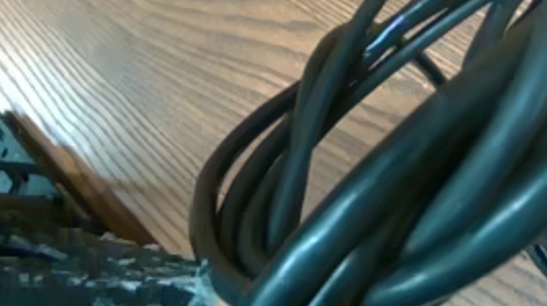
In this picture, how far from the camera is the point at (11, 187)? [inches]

around 19.7in

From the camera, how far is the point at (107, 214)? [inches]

around 19.3in

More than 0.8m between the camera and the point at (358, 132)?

no

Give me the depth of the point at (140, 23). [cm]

around 50.0cm

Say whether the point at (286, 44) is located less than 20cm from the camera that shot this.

no

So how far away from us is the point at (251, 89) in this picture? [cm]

around 43.2cm

